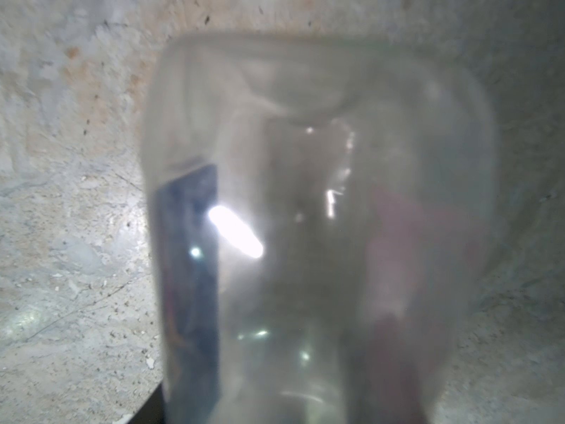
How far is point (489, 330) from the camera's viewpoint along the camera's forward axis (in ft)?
0.335

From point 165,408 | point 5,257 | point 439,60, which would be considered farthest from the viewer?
point 5,257

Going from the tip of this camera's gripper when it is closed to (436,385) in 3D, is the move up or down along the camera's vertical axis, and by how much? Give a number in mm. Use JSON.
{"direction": "down", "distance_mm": 22}

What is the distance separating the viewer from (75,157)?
0.312 feet

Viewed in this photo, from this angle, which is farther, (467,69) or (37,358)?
(37,358)

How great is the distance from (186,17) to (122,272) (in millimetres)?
100

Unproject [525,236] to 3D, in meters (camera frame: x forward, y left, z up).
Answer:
(0.094, -0.092, -0.009)

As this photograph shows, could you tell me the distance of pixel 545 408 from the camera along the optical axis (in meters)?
0.108

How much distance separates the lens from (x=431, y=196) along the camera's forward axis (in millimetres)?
93

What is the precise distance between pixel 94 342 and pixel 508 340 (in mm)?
183

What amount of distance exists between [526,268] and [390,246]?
52 millimetres

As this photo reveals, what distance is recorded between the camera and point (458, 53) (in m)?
0.083

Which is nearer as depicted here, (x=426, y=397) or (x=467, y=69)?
(x=467, y=69)

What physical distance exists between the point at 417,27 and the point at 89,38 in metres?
0.119

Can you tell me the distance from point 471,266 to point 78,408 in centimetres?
19.5

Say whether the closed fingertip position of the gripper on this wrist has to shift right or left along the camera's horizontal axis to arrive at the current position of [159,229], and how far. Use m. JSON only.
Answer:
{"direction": "left", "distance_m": 0.048}

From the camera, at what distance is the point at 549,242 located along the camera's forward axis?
0.094 m

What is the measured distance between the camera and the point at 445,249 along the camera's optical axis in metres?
0.097

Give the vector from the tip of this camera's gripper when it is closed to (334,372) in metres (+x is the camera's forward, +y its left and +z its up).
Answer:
(0.011, -0.027, -0.016)

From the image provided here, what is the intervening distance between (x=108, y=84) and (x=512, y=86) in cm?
14.7

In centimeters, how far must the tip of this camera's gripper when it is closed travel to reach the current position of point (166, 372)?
5.8

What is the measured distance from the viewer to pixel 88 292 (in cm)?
10.7

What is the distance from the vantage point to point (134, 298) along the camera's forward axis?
10.6 centimetres

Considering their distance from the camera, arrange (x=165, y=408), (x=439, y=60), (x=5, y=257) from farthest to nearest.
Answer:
1. (x=5, y=257)
2. (x=439, y=60)
3. (x=165, y=408)

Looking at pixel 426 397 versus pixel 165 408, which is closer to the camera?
pixel 165 408

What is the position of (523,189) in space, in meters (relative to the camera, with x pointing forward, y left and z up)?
(0.091, -0.089, 0.008)

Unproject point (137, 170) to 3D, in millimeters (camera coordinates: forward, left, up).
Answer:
(95, 59, 16)
